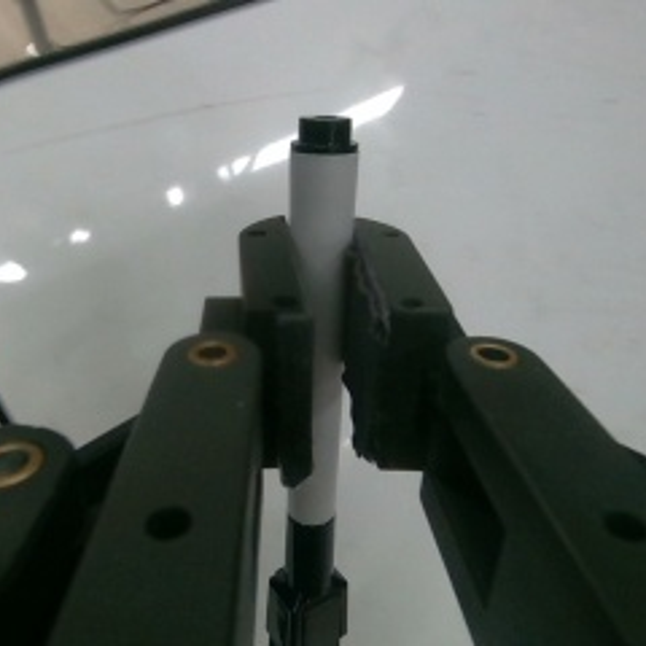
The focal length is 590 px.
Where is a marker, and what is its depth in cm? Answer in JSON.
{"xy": [324, 152], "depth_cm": 9.9}
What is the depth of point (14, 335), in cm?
13.7
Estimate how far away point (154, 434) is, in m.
0.066
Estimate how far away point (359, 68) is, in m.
0.167
